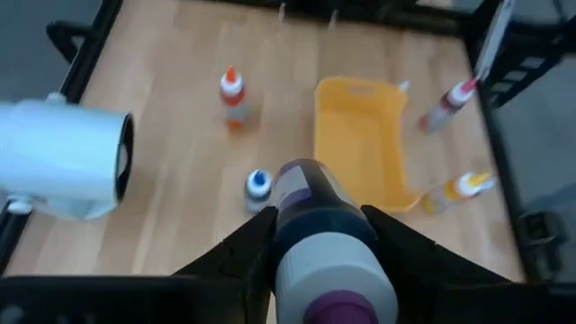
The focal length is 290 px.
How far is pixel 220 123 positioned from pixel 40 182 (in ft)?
0.817

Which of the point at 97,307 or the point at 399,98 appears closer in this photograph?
the point at 97,307

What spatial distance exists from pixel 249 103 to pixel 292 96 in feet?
0.258

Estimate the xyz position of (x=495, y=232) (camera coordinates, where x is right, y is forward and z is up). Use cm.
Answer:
(33.6, 47.4, -11.1)

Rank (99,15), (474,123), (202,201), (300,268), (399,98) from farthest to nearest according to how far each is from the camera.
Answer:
1. (474,123)
2. (99,15)
3. (399,98)
4. (202,201)
5. (300,268)

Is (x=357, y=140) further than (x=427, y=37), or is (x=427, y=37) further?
(x=427, y=37)

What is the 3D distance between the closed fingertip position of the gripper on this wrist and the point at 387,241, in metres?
0.037

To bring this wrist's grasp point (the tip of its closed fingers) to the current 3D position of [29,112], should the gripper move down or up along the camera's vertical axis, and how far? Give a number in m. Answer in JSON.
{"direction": "up", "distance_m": 0.070}

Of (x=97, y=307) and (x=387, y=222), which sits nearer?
(x=97, y=307)

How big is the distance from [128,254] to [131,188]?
9.1cm

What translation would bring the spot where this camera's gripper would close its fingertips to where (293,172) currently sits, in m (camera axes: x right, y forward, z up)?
(-0.009, 0.023, 0.016)

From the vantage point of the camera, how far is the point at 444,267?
2.37 inches

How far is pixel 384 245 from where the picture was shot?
0.253 ft

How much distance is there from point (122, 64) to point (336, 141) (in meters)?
0.387

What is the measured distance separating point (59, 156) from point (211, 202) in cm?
19.2

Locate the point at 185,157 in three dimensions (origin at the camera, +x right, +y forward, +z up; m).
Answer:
(-0.160, 0.443, 0.011)

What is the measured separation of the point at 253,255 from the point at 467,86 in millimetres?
506

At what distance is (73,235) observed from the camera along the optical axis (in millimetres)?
375

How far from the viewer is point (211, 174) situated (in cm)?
44.0

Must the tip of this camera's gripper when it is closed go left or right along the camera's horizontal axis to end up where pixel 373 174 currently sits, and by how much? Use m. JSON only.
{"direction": "right", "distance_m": 0.125}

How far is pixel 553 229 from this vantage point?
0.434 meters

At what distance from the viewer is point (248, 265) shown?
61mm

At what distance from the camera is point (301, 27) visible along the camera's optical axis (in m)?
0.596

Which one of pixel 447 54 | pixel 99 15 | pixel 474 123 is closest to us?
pixel 99 15

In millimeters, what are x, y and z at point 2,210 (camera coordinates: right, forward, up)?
(-362, 363, -57)

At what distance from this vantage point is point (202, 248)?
1.295ft

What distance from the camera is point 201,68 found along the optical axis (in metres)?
0.515
